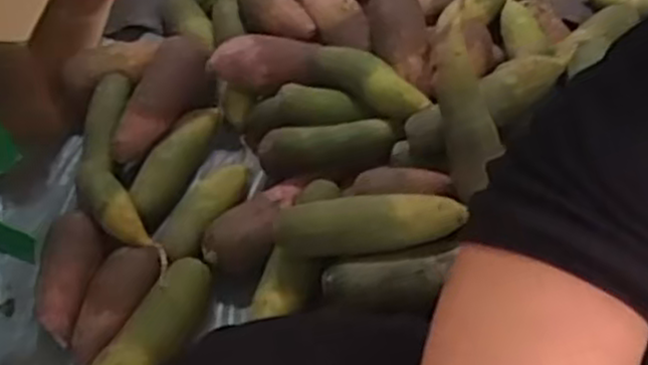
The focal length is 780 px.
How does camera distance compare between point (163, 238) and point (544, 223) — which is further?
point (163, 238)

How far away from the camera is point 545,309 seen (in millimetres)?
259

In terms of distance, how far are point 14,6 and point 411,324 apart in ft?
3.009

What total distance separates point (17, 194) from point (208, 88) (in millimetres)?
306

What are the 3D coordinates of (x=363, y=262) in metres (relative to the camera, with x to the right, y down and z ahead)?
(0.039, 0.080, 0.796)

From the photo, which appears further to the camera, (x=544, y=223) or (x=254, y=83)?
(x=254, y=83)

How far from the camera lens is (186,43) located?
101.7 centimetres

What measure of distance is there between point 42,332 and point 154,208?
7.36 inches

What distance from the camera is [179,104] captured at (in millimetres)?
1031

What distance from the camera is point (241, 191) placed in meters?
0.955

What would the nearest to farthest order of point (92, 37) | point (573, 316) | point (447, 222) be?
1. point (573, 316)
2. point (447, 222)
3. point (92, 37)

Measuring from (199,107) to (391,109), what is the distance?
0.281 m

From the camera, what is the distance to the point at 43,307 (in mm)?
859

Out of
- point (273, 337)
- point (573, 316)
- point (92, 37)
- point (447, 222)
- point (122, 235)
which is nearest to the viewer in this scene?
point (573, 316)

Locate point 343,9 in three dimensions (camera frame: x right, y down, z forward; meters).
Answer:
(0.026, -0.238, 1.060)

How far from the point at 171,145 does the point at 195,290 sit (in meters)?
0.227

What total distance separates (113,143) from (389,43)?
1.221 feet

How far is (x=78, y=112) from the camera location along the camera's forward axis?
1.066 meters

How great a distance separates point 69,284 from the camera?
876mm

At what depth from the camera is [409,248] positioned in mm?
804

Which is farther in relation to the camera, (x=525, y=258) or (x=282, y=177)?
(x=282, y=177)

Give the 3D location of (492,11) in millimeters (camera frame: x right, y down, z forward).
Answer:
(227, -231, 1044)

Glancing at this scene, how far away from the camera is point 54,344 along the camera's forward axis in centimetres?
87.6
